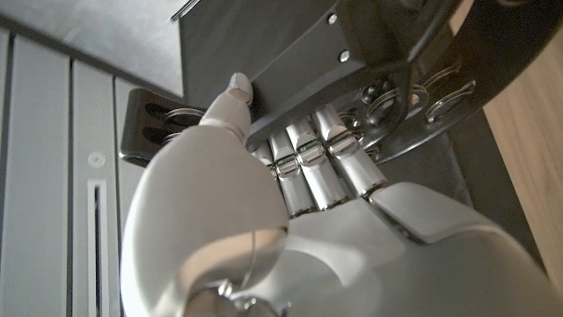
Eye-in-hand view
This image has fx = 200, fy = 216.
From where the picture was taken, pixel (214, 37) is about 74.3 cm away.
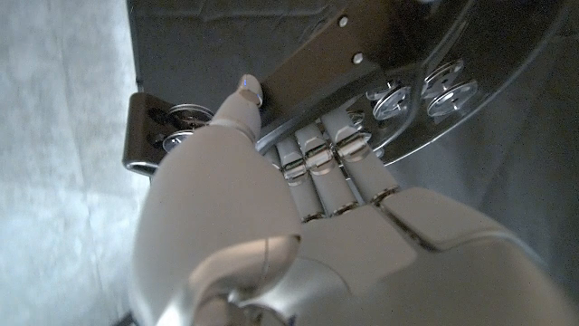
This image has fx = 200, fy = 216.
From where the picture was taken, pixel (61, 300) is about 84.8 cm away.
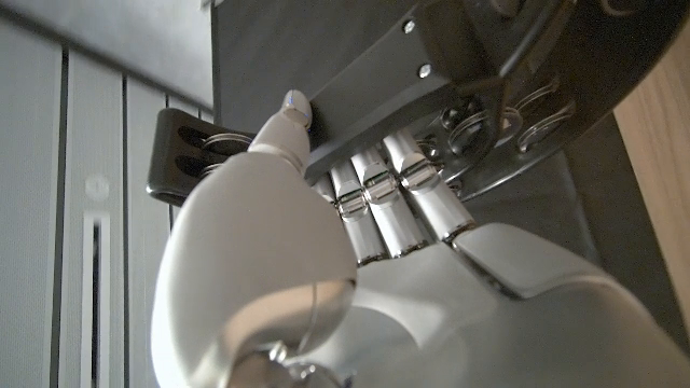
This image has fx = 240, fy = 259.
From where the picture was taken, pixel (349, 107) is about 10.2 cm away.
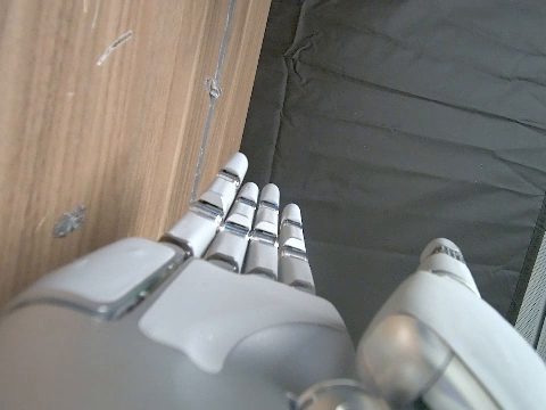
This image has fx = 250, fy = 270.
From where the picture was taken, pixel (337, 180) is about 63.7 cm away.
